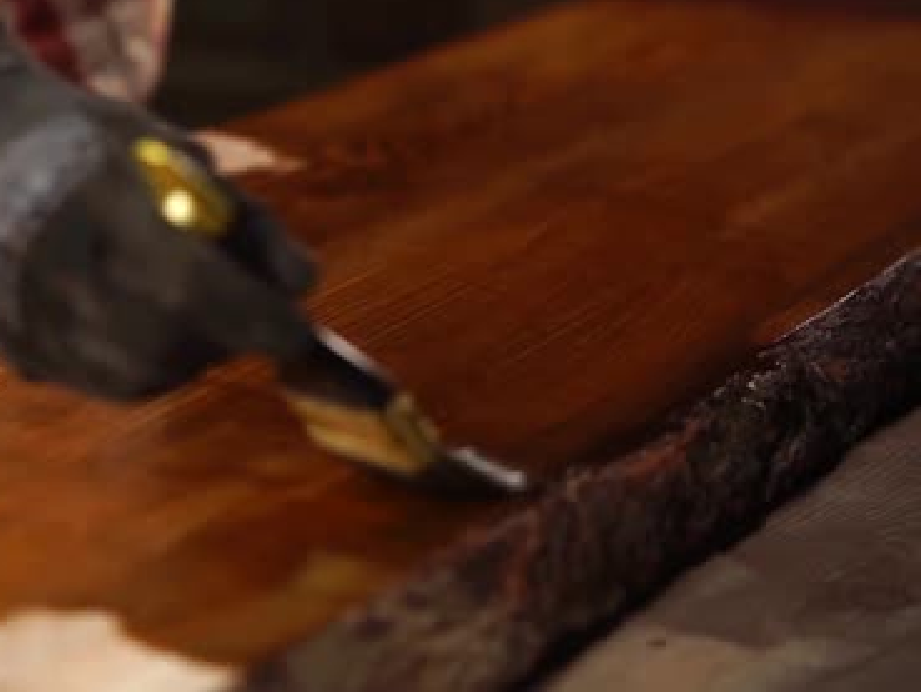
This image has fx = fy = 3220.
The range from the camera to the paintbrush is 1177mm.
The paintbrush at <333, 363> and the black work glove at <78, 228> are 113mm apart.
